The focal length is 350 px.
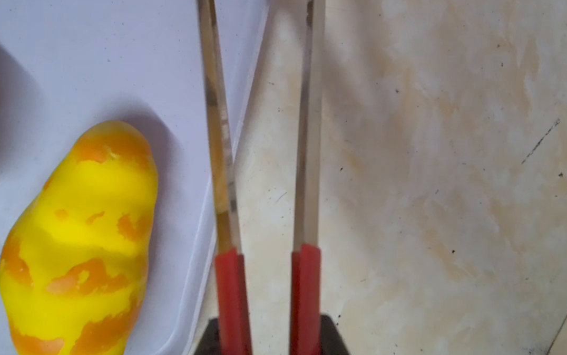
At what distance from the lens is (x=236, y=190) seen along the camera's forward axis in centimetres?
20.2

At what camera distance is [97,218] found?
0.489ft

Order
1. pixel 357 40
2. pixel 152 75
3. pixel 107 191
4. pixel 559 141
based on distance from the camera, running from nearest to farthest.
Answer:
pixel 107 191
pixel 152 75
pixel 357 40
pixel 559 141

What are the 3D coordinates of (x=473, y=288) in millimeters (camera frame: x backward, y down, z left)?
(-274, 75, -139)

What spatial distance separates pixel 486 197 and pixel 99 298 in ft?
0.815

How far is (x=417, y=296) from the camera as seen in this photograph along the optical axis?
260mm

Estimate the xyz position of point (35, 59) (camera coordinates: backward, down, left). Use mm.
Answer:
(-155, -51, 115)

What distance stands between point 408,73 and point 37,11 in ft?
0.660

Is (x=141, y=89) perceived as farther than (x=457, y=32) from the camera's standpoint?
No

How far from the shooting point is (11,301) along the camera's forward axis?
5.78 inches

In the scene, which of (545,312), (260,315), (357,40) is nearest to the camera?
(357,40)

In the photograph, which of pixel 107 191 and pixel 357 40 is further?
pixel 357 40

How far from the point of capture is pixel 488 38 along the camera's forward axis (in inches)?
9.08

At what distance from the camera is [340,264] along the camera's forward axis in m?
0.235

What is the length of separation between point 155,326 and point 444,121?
213mm

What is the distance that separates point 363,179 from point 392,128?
0.113ft

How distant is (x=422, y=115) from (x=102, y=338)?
21.0cm

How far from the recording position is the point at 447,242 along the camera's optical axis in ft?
0.845

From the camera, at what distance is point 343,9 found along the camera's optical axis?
19.7 centimetres

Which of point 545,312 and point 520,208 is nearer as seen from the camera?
point 520,208

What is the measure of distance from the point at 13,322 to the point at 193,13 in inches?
5.99

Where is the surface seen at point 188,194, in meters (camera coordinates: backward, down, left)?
(-0.192, 0.008, 0.052)

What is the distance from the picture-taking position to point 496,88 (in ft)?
0.791
